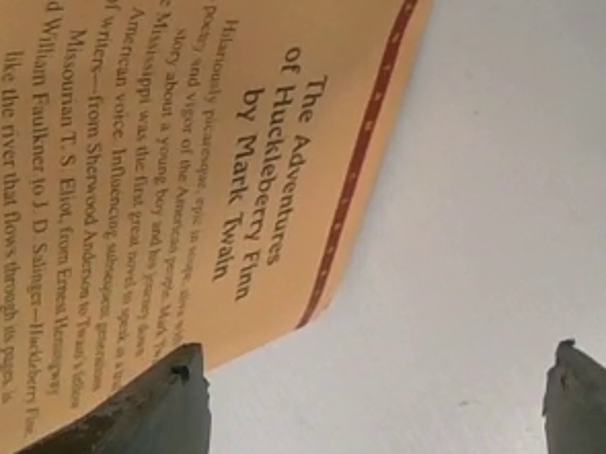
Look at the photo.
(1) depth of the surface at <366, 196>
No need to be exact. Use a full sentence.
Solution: In camera coordinates, the surface at <366, 196> has a depth of 22 centimetres.
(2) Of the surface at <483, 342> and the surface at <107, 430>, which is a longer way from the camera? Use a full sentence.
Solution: Between the surface at <483, 342> and the surface at <107, 430>, the one lying at greater depth is the surface at <483, 342>.
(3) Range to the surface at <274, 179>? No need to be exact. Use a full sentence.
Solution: The picture puts the surface at <274, 179> at a depth of 19 centimetres.
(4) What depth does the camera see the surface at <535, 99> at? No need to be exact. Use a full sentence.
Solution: In this image, the depth of the surface at <535, 99> is roughly 19 centimetres.
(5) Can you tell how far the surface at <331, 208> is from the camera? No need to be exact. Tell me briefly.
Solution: The scene depth at the surface at <331, 208> is 21 centimetres.
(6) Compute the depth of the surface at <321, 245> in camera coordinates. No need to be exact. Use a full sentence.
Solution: The distance from the camera to the surface at <321, 245> is 22 centimetres.
